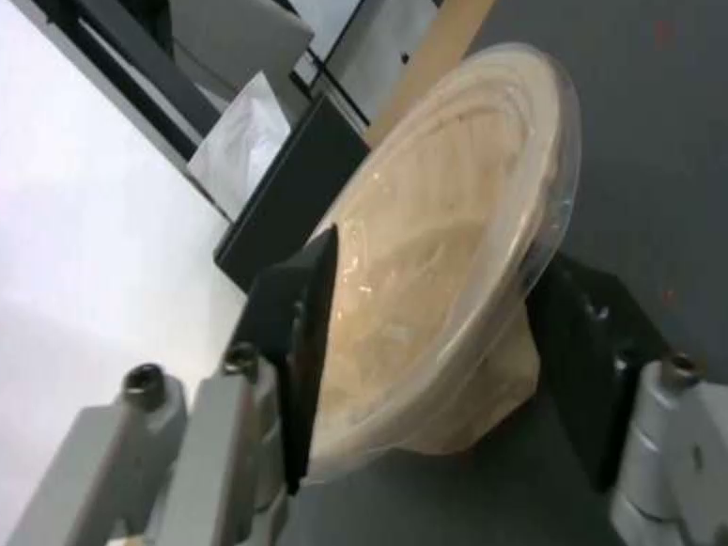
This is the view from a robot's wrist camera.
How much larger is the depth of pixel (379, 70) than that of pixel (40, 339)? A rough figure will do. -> 226 centimetres.
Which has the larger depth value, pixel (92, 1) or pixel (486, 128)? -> Pixel (92, 1).
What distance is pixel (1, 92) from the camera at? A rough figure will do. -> 57 centimetres.
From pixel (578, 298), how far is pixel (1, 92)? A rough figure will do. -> 70 centimetres.
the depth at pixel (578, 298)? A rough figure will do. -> 10 centimetres.
